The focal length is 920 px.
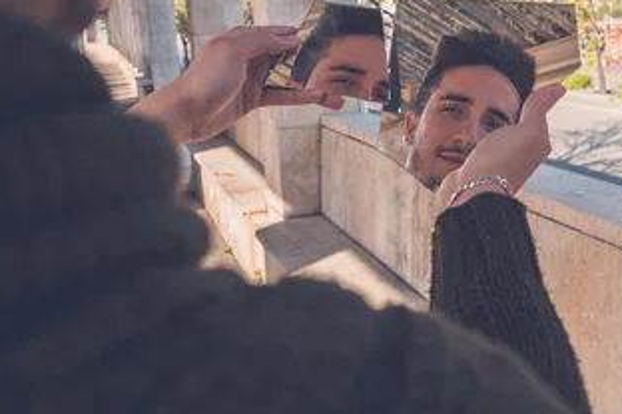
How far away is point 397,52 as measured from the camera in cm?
254

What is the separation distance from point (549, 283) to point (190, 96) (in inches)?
100

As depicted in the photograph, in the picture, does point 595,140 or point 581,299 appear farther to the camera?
point 595,140

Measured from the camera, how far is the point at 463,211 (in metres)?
1.44

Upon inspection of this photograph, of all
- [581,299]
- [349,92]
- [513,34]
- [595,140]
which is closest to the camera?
[513,34]

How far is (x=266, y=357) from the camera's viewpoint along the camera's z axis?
56cm

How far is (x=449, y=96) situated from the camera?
7.74 ft

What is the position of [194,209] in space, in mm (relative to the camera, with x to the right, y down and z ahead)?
(-82, 2, 658)

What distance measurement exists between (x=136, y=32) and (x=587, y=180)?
101 feet

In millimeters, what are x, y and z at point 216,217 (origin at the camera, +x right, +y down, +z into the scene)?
(-1128, 129, 11106)

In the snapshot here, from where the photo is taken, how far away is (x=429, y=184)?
234 cm

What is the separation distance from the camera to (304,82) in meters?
2.71

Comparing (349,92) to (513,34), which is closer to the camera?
(513,34)

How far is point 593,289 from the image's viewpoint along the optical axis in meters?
3.84

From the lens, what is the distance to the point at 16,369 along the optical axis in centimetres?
52

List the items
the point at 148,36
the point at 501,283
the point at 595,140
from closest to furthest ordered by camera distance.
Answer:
the point at 501,283 → the point at 595,140 → the point at 148,36

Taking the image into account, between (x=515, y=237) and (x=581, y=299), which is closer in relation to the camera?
(x=515, y=237)

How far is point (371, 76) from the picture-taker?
2.91m

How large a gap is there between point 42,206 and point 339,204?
738 centimetres

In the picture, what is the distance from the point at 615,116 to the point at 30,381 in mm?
15557

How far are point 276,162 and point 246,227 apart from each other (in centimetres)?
71

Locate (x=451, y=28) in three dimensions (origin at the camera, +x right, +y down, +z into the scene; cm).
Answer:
(37, -47, 238)

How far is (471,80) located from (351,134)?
512 cm
